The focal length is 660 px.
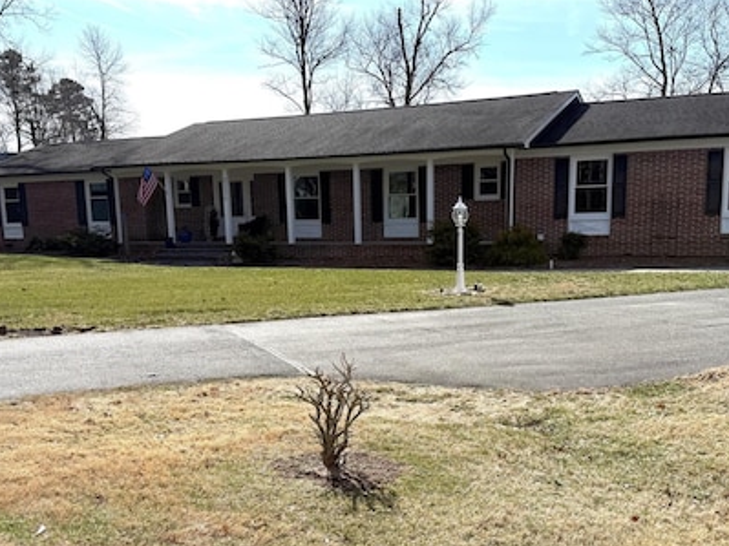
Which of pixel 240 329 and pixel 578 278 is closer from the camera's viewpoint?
pixel 240 329

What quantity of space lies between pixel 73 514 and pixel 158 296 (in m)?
8.76

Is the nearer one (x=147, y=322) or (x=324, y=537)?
(x=324, y=537)

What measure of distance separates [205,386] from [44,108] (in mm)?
52377

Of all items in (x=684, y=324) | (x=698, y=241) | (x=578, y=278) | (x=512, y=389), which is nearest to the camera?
(x=512, y=389)

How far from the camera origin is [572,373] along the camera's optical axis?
6284mm

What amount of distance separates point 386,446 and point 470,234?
1273cm

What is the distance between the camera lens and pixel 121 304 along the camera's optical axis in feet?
36.1

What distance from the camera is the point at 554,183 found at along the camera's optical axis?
16952 millimetres

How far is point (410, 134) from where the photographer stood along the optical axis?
1923cm

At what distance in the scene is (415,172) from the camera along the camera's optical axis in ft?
62.8

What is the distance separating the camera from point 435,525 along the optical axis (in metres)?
3.26

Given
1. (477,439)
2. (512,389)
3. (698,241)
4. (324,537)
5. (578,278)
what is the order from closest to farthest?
(324,537), (477,439), (512,389), (578,278), (698,241)

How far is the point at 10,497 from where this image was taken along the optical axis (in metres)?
3.48

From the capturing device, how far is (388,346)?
7707 mm

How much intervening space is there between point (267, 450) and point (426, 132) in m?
15.9

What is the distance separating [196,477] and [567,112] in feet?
58.2

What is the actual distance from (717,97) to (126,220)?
18592 mm

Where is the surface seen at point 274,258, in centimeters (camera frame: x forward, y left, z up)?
(1919, 260, 43)

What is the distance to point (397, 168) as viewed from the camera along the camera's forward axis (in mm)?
19344

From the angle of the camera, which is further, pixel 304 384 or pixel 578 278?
pixel 578 278

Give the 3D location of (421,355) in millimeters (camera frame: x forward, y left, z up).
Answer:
(7195, -619, -895)

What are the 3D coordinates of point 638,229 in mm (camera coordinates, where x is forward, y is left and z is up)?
(16411, -6878, 1104)
